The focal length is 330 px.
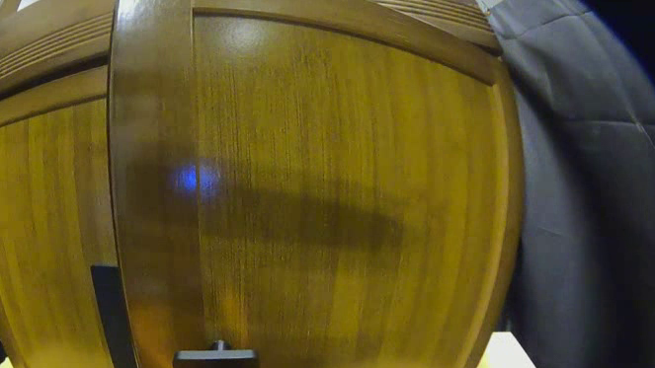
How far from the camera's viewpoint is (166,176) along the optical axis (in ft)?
0.370

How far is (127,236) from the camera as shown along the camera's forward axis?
106mm

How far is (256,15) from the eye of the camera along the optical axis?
123 millimetres

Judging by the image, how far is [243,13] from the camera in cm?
12.2

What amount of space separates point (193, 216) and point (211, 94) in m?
0.059

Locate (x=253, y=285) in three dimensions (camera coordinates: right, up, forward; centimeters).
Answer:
(-3.1, -5.0, 12.7)

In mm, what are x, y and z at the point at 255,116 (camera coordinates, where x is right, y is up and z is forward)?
(-27, 32, 125)

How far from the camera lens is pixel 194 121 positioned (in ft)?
0.385

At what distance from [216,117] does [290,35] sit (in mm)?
55

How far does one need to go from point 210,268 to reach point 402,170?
9.6 centimetres

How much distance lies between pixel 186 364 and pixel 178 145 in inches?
3.78

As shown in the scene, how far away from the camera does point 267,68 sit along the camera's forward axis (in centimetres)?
12.4

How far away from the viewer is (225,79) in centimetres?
12.2

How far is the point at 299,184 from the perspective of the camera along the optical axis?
0.427 ft

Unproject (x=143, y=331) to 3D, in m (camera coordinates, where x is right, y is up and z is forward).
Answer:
(-0.076, -0.071, 0.103)

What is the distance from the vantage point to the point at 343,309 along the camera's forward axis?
5.41 inches

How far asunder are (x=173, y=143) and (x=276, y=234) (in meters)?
0.060

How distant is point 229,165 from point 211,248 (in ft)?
0.131
